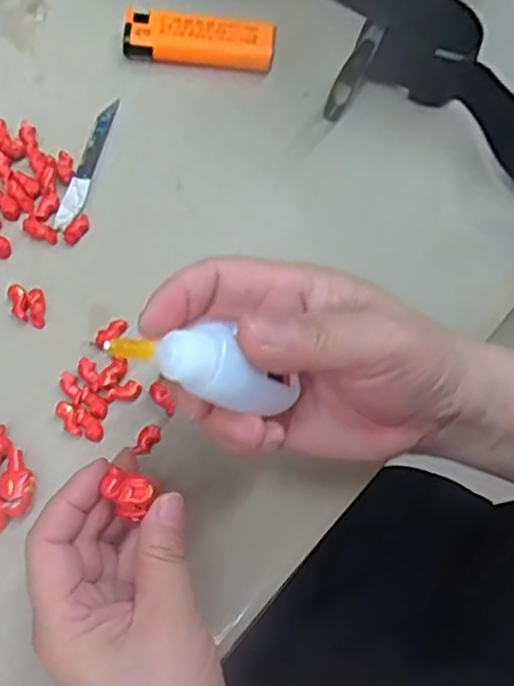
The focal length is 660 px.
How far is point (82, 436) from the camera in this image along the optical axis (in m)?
0.313

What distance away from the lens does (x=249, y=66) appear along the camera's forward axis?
411mm

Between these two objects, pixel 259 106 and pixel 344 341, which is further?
pixel 259 106

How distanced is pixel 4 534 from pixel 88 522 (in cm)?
6.6

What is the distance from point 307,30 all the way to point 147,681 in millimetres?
371

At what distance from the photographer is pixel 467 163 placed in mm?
419

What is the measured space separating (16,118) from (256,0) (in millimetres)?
157

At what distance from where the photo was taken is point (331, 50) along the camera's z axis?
43.4 cm

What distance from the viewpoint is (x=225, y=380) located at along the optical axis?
22.7 centimetres

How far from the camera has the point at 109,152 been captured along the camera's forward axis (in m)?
0.384

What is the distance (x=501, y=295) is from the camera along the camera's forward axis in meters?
0.388

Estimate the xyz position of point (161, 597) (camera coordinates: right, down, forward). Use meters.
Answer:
(-0.034, 0.094, 0.230)

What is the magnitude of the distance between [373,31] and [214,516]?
26.0 cm

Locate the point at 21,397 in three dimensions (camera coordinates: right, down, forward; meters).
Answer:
(-0.117, 0.027, 0.320)

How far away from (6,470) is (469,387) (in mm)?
203

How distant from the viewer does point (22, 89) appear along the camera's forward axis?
0.395 m

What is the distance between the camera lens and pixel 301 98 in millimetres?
419

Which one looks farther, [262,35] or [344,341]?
[262,35]

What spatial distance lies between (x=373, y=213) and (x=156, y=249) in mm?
119

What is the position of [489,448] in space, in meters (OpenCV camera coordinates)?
(0.102, 0.051, 0.316)
